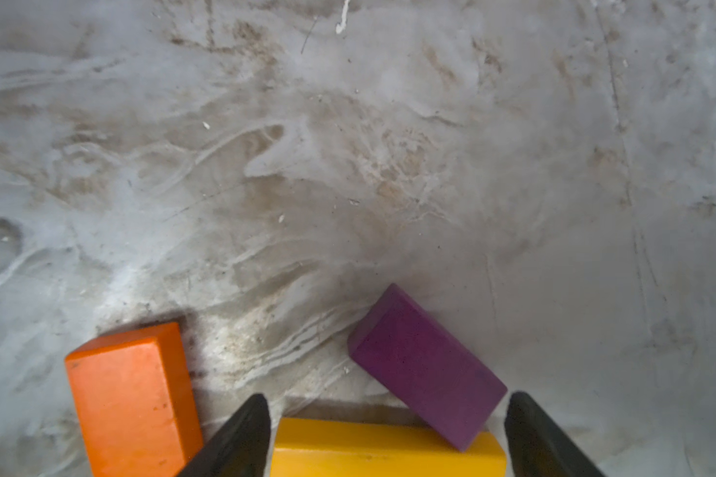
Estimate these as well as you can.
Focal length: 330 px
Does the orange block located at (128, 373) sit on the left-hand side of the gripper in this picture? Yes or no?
yes
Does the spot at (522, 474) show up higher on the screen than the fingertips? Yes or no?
no
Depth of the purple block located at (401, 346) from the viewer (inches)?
roughly 4.7 inches
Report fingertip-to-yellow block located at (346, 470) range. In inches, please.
roughly 1.8 inches
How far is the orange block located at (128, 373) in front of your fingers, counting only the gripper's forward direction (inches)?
roughly 0.5 inches
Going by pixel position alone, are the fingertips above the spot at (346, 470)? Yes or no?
yes
